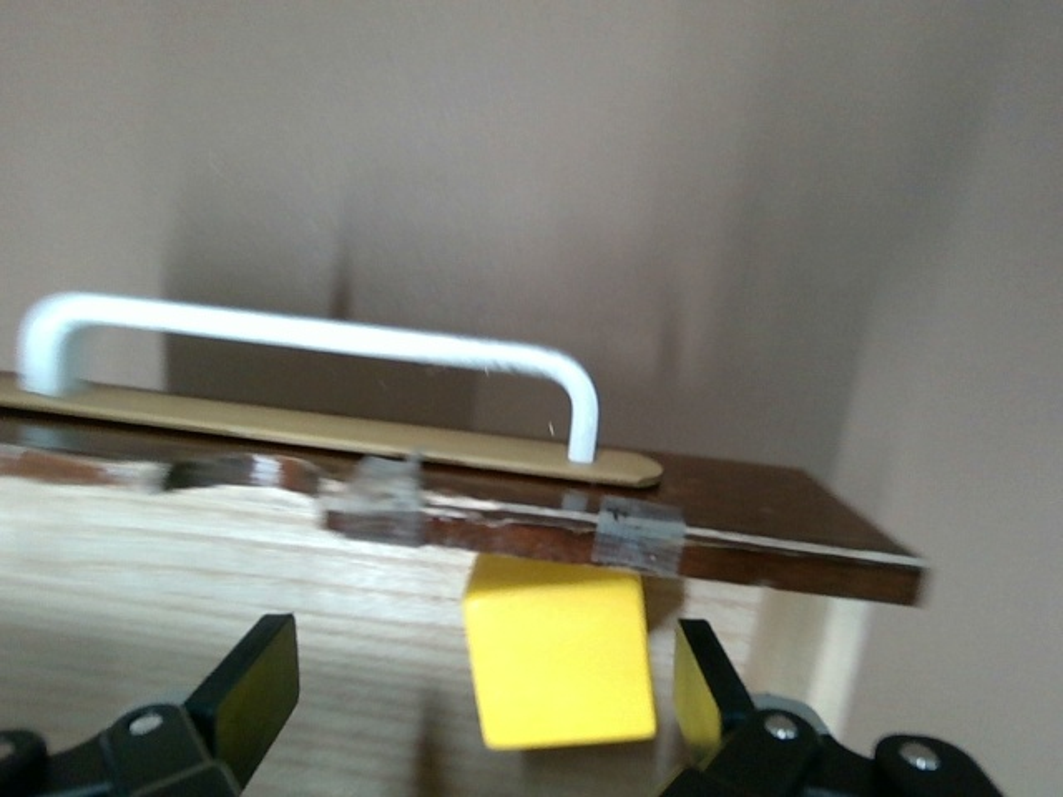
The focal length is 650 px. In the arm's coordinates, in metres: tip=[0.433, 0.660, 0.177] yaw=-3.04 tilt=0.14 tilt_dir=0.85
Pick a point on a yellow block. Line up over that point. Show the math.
Yellow block: at (558, 655)
Going straight down, the gripper lands at: (508, 581)
Error right in the image ~ 0.015 m
Error up in the image ~ -0.023 m
Image right, in the arm's axes = (cos(yaw), sin(yaw)) = (cos(-3.04), sin(-3.04)) = (-0.995, -0.101)
Image up, in the arm's axes = (-sin(yaw), cos(yaw)) = (0.101, -0.995)
Move = error right * image right + error up * image up = 0.015 * (-0.995, -0.101) + (-0.023) * (0.101, -0.995) = (-0.017, 0.021) m
Goal = tip + move = (0.433, 0.660) + (-0.017, 0.021) = (0.416, 0.681) m
Distance to move = sqrt((-0.017)**2 + 0.021**2) = 0.027 m
Lined up already (within 0.02 m)? 0.027 >= 0.02, so no
